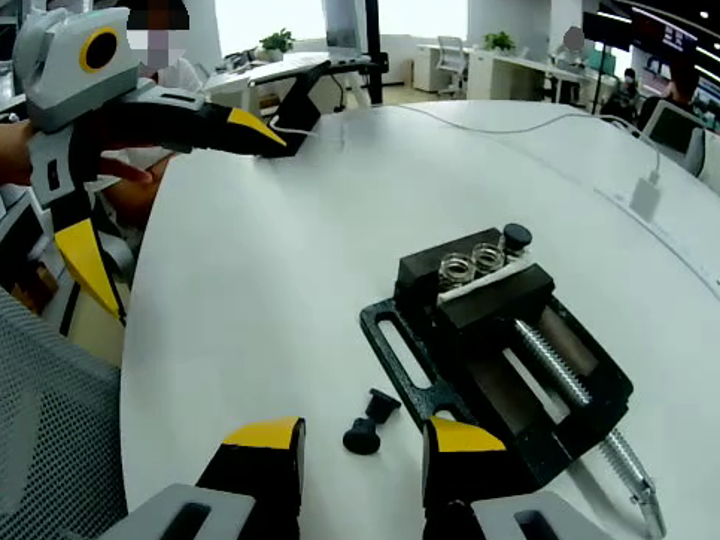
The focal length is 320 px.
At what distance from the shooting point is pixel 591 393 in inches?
4.56

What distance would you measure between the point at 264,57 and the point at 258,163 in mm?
3142

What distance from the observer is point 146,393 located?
166 millimetres

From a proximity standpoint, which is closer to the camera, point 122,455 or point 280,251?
point 122,455

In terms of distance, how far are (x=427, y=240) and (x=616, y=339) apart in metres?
0.182

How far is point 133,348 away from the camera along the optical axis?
0.193 m

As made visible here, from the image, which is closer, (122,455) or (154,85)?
(122,455)

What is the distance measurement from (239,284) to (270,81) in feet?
1.766

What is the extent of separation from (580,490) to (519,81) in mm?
4423

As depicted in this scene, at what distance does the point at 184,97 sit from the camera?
17.0cm

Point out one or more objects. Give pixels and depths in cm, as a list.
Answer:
- stoppers (367, 425): 14.5 cm

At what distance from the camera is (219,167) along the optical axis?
43.1 cm

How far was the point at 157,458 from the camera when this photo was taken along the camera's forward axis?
134 millimetres

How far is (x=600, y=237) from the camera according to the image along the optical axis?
26.7 cm

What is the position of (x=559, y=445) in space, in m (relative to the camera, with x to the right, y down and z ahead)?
(0.097, 0.085, 0.113)

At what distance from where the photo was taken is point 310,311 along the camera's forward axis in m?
0.217

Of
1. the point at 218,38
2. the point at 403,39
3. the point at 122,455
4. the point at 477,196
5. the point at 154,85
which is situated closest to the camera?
the point at 122,455

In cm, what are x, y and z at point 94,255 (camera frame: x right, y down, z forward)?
(-11.2, -0.6, 9.9)
